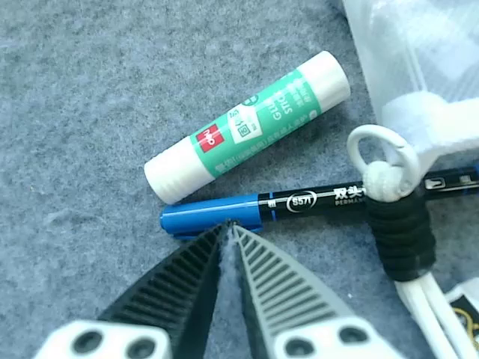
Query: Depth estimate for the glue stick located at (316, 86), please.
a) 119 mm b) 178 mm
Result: a)
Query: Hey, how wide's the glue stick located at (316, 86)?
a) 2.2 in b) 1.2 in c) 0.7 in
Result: c)
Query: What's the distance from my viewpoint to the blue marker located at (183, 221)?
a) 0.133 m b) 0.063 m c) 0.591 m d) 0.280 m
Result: a)
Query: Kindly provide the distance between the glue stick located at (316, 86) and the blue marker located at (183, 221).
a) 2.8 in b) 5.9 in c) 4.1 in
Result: a)
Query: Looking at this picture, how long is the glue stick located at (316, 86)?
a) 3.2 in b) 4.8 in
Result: a)
